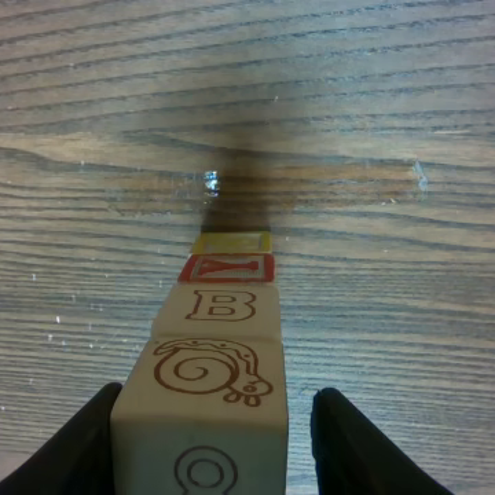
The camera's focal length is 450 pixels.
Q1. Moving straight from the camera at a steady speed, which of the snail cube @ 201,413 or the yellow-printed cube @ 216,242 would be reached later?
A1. the yellow-printed cube

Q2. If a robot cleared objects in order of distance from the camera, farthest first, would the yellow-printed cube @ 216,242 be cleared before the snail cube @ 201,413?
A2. yes

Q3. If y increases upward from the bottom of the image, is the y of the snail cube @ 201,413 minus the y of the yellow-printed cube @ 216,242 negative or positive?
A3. negative

